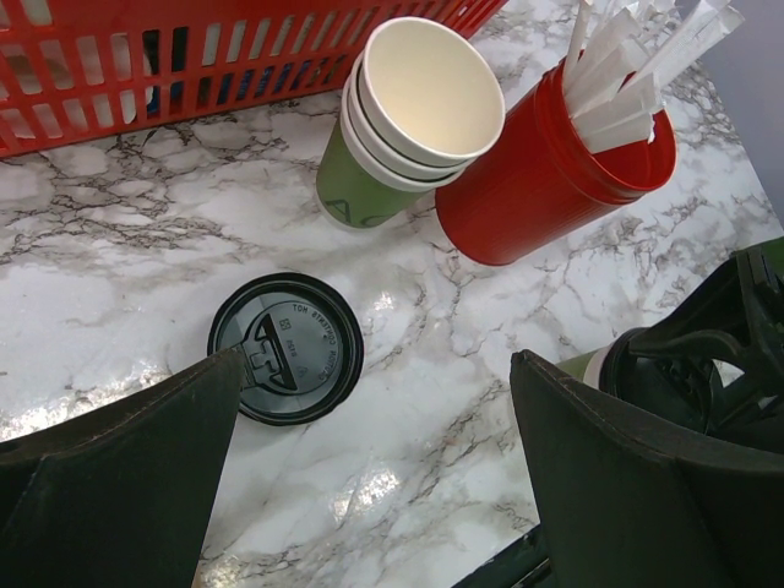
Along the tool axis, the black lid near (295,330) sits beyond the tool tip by 0.10 meters.
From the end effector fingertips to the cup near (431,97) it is 0.18 meters.
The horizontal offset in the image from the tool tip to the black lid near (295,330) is 0.06 meters to the left.
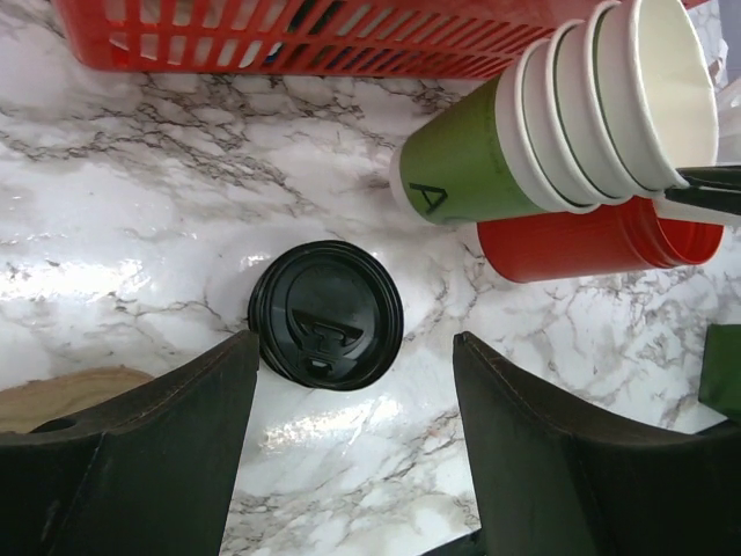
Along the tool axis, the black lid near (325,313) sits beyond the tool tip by 0.09 meters.
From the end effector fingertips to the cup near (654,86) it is 0.20 meters.
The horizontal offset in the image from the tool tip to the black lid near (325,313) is 0.02 meters to the left.
